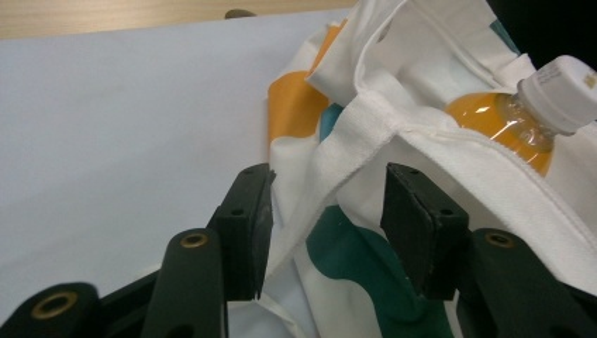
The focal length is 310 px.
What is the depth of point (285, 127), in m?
0.240
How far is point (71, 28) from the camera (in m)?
0.267
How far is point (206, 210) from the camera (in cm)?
21.1
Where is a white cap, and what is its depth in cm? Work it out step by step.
Pixel: (558, 90)
Opposite edges: (545, 66), (584, 125)
Apparent size = √((584 - 545)² + (125 - 66)²) = 71 px
True size ≈ 2.9 cm
Distance = focal length · true size / apparent size = 310 · 2.9 / 71 = 12.7 cm
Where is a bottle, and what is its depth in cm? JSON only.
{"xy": [521, 119], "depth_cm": 13.8}
